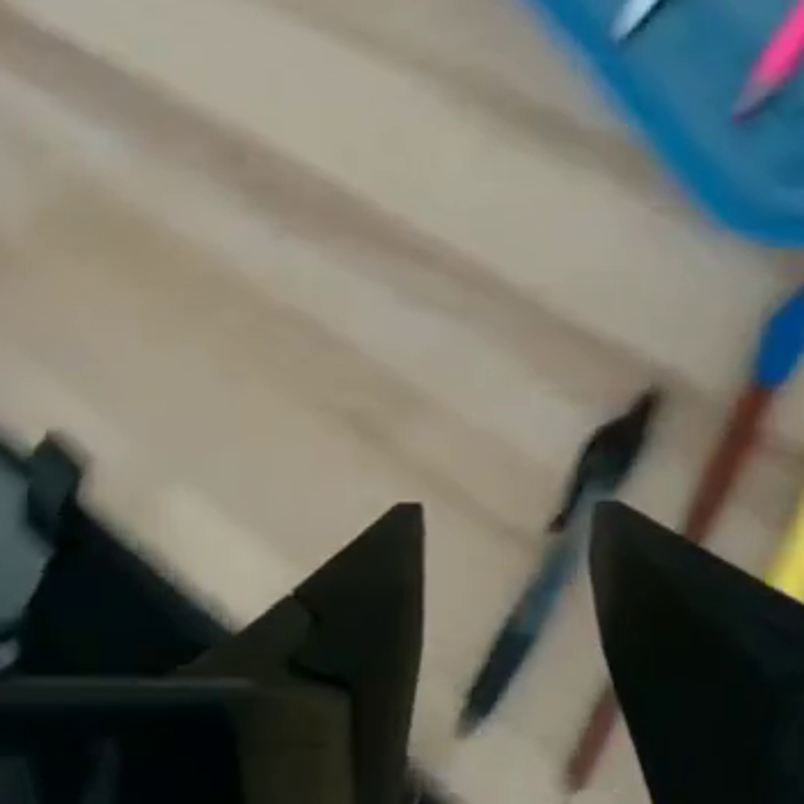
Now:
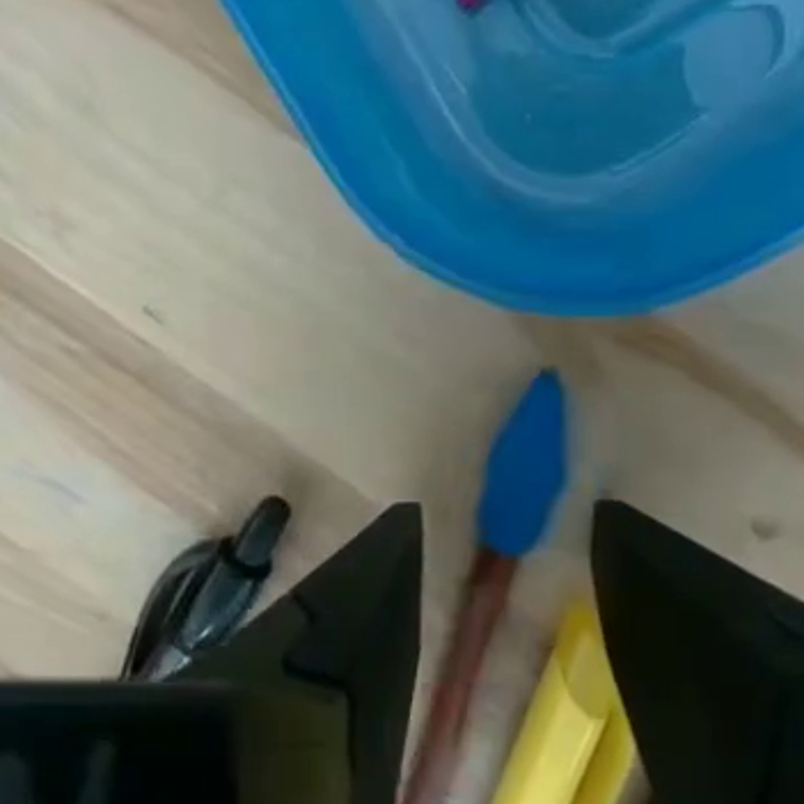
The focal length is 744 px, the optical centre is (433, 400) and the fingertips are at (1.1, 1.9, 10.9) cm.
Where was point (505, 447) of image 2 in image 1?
[769, 331]
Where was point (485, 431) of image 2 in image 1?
[755, 323]
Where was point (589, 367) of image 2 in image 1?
out of view
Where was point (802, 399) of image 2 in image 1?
out of view
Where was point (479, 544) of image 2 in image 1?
[751, 385]
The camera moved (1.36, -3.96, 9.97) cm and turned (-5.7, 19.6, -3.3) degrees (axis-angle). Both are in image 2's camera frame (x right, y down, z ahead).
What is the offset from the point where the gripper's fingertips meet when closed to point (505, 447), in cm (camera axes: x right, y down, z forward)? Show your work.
Match in image 1: (769, 331)
Lens distortion: small
Corrected for the turn = (769, 331) rotated by (5.7, -19.6, 3.3) degrees = (502, 275)
Disparity in y = 275 - 447 = -172 px
Pixels from centre = 275 - 400 = -125 px
Depth = (focal length * move down - pixels from centre * move ahead) / disparity = (744 * (-3.96) - (-125) * 9.97) / (-172) = (-2946.24 - (-1246.25)) / (-172) = -1699.99 / (-172) = 9.9 cm
Right of the camera = (x - centre x) * depth / focal length = (505 - 433) * 9.9 / 744 = 1.0 cm
Down from the camera = (y - centre y) * depth / focal length = (447 - 400) * 9.9 / 744 = 0.6 cm
From the fingertips = (right, down, depth) - fingertips = (1.0, 0.6, 9.9) - (1.1, 1.9, 10.9) = (-0.1, -1.3, -1.0) cm
Between the fingers? maybe
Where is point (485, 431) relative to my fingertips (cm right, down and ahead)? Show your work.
Match in image 1: (755, 323)
Lens distortion: small
Corrected for the turn = (755, 323) rotated by (5.7, -19.6, 3.3) degrees = (490, 266)
Disparity in y = 266 - 431 = -165 px
Pixels from centre = 266 - 400 = -134 px
Depth = (focal length * move down - pixels from centre * move ahead) / disparity = (744 * (-3.96) - (-134) * 9.97) / (-165) = (-2946.24 - (-1335.98)) / (-165) = -1610.26 / (-165) = 9.8 cm
Right of the camera = (x - centre x) * depth / focal length = (485 - 433) * 9.8 / 744 = 0.7 cm
Down from the camera = (y - centre y) * depth / focal length = (431 - 400) * 9.8 / 744 = 0.4 cm
From the fingertips = (right, down, depth) - fingertips = (0.7, 0.4, 9.8) - (1.1, 1.9, 10.9) = (-0.4, -1.5, -1.1) cm
Between the fingers? maybe
